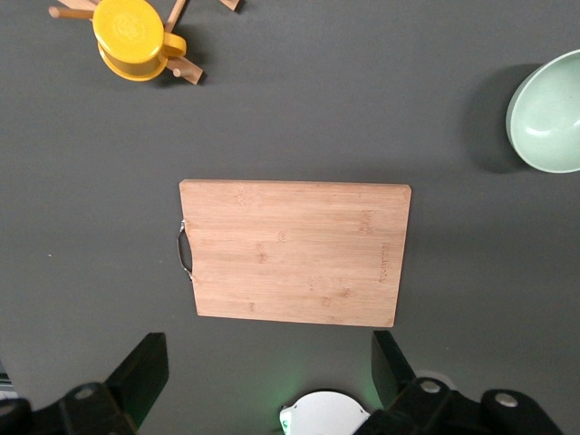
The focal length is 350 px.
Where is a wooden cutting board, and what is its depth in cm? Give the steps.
Pixel: (309, 253)
Opposite edges: (191, 249), (402, 256)
Size in the image = √((402 - 191)² + (256 - 249)²) = 211 px
Actual size ≈ 32.5 cm
Distance from the camera = focal length · actual size / size in the image = 350 · 32.5 / 211 = 53.9 cm
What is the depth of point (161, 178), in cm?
52.5
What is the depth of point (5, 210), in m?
0.573
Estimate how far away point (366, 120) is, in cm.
46.5
